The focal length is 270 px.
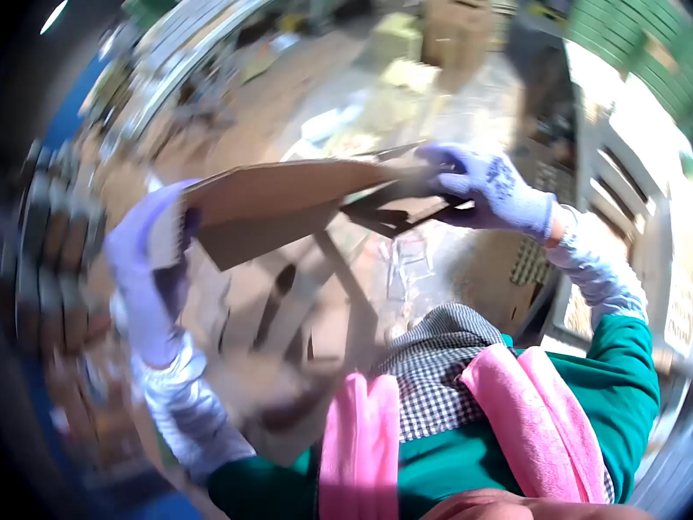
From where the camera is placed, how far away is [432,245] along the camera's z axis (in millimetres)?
1443

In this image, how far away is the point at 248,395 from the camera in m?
1.224

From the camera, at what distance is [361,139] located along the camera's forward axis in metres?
1.365

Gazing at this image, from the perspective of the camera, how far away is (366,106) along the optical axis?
4.339ft

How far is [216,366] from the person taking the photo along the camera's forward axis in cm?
127.3

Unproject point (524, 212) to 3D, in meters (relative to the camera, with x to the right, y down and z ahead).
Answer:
(0.192, -0.051, 0.239)

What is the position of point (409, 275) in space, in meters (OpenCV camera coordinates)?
(0.345, 0.084, 1.429)

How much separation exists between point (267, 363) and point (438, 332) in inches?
35.49

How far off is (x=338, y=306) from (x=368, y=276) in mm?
234

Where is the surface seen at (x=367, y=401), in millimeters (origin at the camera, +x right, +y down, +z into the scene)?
(21, 159, 269)

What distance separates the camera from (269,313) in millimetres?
1267

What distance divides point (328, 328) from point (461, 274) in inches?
31.46

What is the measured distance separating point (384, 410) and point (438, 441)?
0.233 feet

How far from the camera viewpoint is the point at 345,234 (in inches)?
38.64

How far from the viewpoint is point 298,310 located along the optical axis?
1322 millimetres

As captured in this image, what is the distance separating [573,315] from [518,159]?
1.290 metres

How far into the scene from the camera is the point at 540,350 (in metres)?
0.237
